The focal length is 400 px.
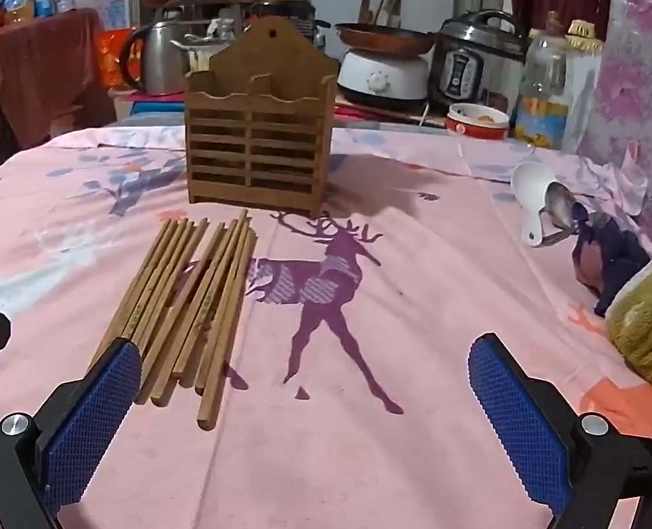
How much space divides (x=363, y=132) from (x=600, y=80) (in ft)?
1.504

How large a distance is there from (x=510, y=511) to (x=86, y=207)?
1.438 feet

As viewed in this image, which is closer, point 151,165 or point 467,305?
point 467,305

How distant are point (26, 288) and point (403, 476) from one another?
0.287 metres

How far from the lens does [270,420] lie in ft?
0.630

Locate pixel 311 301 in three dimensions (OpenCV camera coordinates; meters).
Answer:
(-0.010, 0.026, 0.277)

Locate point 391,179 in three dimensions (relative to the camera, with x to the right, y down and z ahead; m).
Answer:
(0.082, -0.104, 0.486)

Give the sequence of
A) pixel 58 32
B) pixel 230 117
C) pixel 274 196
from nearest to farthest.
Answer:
1. pixel 230 117
2. pixel 274 196
3. pixel 58 32

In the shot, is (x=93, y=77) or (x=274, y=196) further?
(x=93, y=77)

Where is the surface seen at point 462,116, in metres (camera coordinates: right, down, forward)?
(0.247, -0.258, 0.651)

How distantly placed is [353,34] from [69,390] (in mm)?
919

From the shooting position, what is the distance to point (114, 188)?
41.1cm

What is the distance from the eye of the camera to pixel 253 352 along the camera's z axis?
23.3 centimetres

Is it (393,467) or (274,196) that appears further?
(274,196)

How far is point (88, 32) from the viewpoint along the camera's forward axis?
1602 millimetres

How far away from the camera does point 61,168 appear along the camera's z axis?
1.536ft

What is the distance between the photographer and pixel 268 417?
0.634 ft

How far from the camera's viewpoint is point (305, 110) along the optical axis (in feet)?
1.143

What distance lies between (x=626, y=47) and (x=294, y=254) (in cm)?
64.1

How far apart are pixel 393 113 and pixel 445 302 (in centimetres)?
72.6

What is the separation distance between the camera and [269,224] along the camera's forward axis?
37.6 centimetres

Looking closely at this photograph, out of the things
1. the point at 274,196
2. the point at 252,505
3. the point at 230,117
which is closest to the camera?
the point at 252,505

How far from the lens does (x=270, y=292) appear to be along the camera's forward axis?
11.17 inches
